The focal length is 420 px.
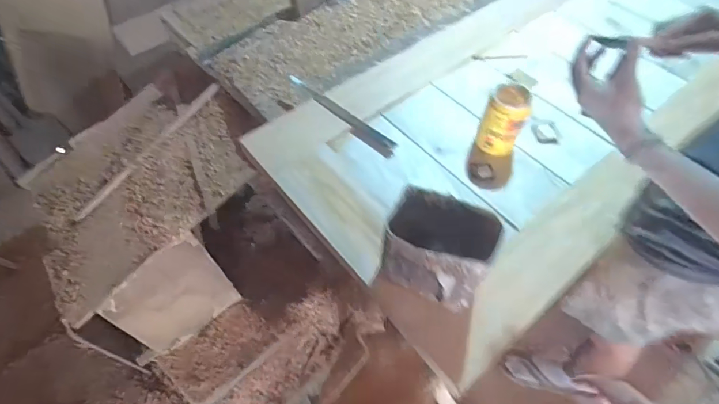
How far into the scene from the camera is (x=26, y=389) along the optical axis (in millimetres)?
1512

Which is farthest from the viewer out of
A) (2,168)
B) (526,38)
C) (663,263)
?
(2,168)

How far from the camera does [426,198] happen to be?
0.700 meters

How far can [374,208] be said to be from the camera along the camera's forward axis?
87.7cm

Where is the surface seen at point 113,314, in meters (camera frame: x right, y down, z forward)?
(-0.659, 0.302, 1.132)

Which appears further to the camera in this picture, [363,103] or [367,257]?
[363,103]

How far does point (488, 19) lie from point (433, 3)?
0.214m

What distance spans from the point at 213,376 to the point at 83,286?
48.9 centimetres

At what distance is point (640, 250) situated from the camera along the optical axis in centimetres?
71.6

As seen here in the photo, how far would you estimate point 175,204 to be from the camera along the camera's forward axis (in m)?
1.158

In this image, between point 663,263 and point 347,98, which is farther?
point 347,98

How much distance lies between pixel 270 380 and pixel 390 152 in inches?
35.33

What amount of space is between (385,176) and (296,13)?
2.219 feet

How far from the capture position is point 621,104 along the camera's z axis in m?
0.564

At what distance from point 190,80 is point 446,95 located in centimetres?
85.8

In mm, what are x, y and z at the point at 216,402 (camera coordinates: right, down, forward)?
(-450, 631, 1328)

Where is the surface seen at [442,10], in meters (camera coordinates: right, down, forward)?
(0.260, -0.600, 1.320)

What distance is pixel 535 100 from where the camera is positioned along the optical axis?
108.3 cm

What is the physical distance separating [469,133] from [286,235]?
93.2 cm

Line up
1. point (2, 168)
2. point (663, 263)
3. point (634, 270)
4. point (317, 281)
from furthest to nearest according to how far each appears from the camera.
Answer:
point (2, 168)
point (317, 281)
point (634, 270)
point (663, 263)

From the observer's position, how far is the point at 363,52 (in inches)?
48.23

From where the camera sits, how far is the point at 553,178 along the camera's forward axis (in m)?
0.904

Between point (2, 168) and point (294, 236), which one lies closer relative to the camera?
point (294, 236)
